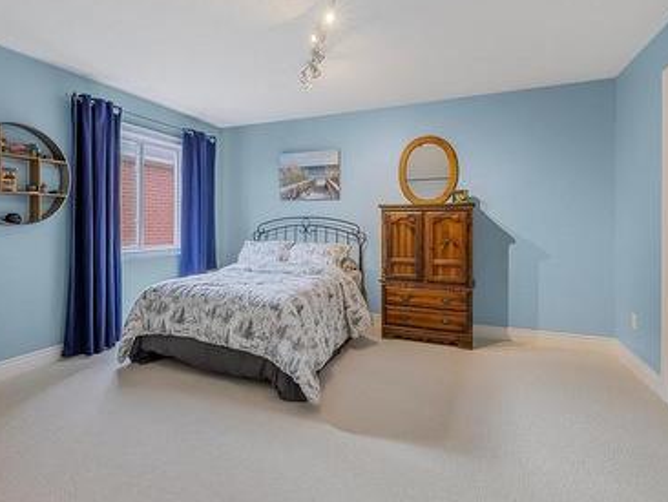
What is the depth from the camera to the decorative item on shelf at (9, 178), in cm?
287.7
